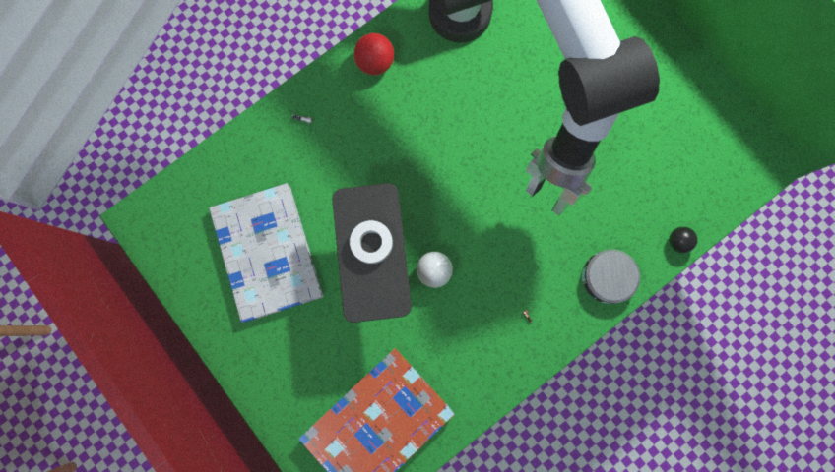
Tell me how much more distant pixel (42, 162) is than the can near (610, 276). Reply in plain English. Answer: It's 32.6 in farther away.
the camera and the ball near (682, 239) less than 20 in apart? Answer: no
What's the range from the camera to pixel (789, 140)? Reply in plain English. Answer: Maybe 41.2 in.
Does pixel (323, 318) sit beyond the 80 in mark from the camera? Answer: no
